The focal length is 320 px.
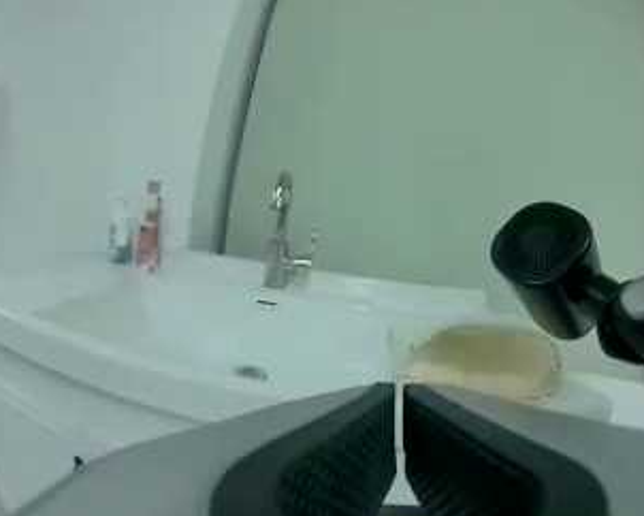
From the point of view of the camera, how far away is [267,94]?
0.906 metres

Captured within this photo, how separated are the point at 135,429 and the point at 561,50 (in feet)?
4.505

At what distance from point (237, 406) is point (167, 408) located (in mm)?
84

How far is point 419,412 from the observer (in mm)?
92

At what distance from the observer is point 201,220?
85.1 centimetres

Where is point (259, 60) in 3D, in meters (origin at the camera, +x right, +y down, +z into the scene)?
(-0.215, -0.597, 0.902)

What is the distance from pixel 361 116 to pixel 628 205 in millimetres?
907

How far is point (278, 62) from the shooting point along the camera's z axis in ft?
2.933

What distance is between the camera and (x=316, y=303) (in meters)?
0.688

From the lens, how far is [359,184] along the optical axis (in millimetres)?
882

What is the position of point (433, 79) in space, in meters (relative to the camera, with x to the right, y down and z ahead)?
(0.311, -0.526, 0.818)

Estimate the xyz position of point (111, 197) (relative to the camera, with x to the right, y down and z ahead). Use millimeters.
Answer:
(-583, -154, 840)

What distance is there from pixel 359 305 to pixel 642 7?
5.083 feet

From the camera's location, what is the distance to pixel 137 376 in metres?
0.328

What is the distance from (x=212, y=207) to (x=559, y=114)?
1.072 meters

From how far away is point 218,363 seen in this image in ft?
2.065

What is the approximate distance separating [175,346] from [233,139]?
22.98 inches

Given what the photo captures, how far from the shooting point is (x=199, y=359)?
2.075ft
